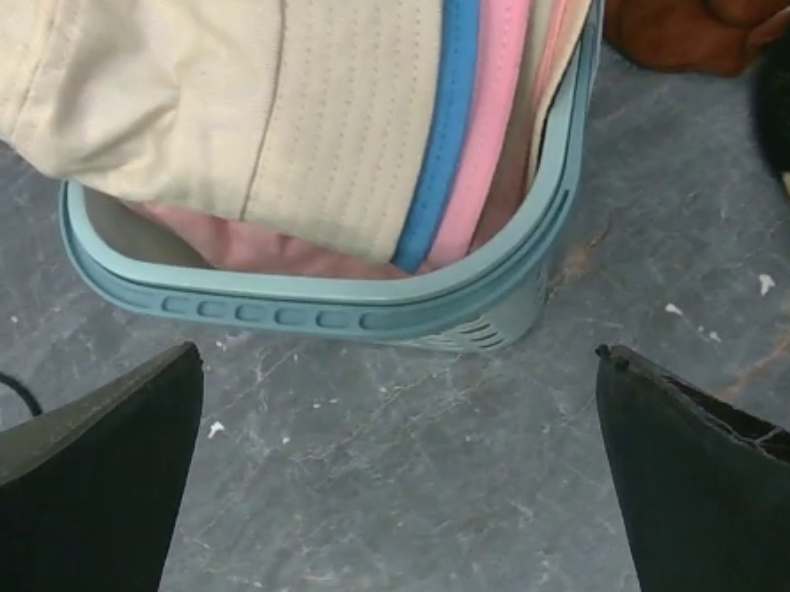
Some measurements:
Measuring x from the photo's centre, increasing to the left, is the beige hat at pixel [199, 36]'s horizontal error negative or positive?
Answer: positive
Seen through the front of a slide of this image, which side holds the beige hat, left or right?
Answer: left
